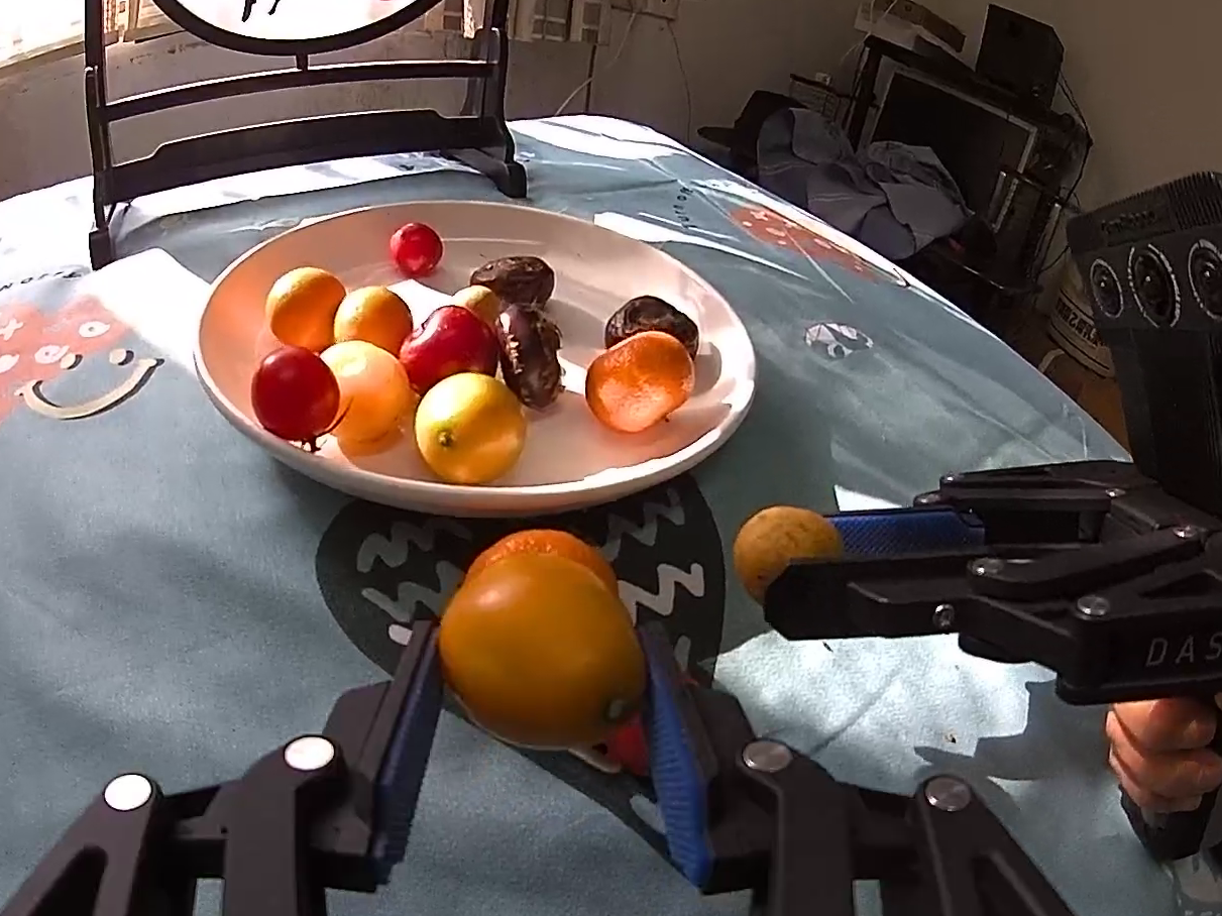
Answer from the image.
- deeper of the plate @ (583, 452) and the orange @ (544, 666): plate
- object width the orange @ (544, 666) (cm): 3.5
- distance from camera to the small red tomato @ (415, 246) (cm): 32.8
